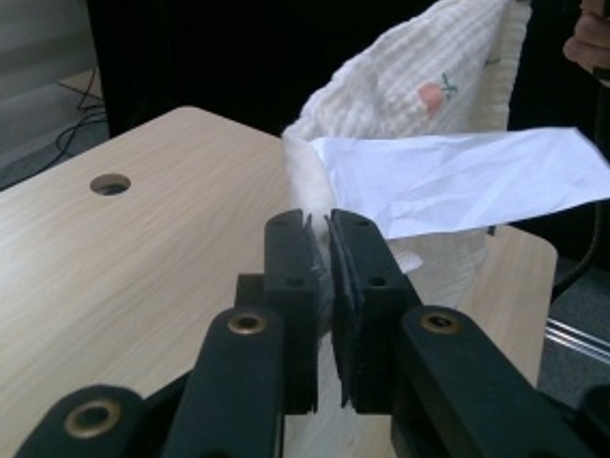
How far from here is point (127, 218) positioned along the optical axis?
0.527 meters

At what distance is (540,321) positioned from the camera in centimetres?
49.4

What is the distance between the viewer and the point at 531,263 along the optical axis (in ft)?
1.863

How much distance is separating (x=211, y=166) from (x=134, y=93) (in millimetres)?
1031

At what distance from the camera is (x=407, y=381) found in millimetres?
72

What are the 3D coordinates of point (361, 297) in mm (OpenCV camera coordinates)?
(9, 11, 77)

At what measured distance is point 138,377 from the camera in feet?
1.235

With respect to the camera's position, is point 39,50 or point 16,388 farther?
point 39,50

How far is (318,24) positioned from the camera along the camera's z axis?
1.216 metres

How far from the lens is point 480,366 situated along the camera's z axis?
0.062 m

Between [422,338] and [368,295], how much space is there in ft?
0.040

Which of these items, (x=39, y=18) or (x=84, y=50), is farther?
(x=84, y=50)

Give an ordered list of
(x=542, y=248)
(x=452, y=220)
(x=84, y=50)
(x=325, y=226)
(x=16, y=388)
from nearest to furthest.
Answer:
1. (x=325, y=226)
2. (x=452, y=220)
3. (x=16, y=388)
4. (x=542, y=248)
5. (x=84, y=50)

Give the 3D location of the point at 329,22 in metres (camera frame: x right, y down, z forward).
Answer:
(0.063, -0.536, 1.205)

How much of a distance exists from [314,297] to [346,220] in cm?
2.8

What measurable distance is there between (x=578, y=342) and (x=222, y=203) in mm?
1231

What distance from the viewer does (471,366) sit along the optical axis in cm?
6.2
